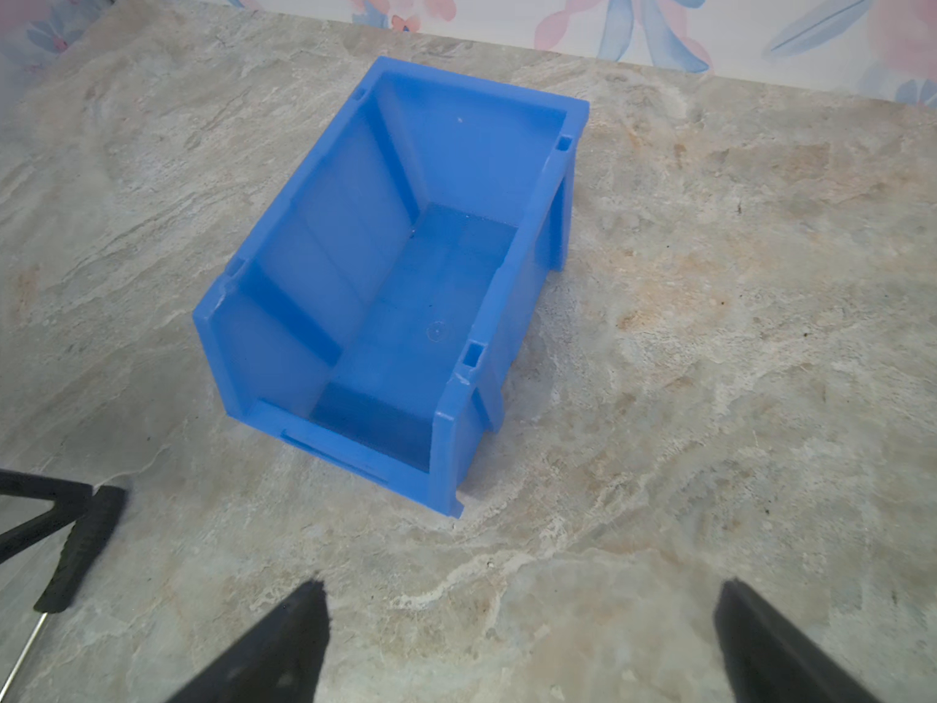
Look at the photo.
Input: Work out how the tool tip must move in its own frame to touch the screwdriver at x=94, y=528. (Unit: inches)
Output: 11.3 to the left / 5.1 down / 5.6 forward
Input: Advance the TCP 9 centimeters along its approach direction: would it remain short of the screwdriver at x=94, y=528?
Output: yes
